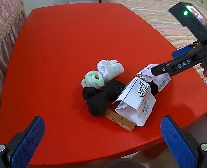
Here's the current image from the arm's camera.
Which has the lower depth value, the white sock box at pixel [135, 104] or the spot at [10, 21]? -> the white sock box at pixel [135, 104]
How far from the camera would you say the spot at [141, 48] is? -> 411 millimeters
Guess how far the spot at [123, 159] is from the lens. -> 440 millimeters
How far from the camera would you say the spot at [75, 116] is? -> 243 millimeters
Tell me the distance from the camera to the spot at [40, 149]. -> 193 millimeters
